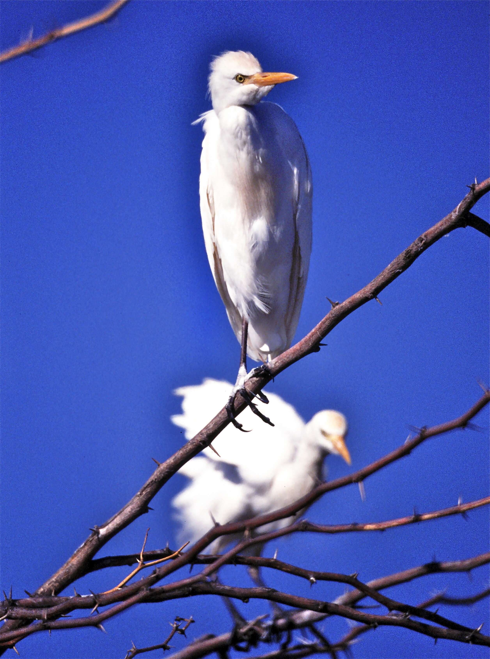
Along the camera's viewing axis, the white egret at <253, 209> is 1.12 meters out.
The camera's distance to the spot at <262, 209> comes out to 1.12 meters.
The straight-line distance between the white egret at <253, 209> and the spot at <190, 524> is 0.39 meters.
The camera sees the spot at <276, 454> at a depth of 1.11 meters.
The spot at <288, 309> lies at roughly 1.18 meters from the camera.
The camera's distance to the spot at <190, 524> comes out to 1.11 meters.
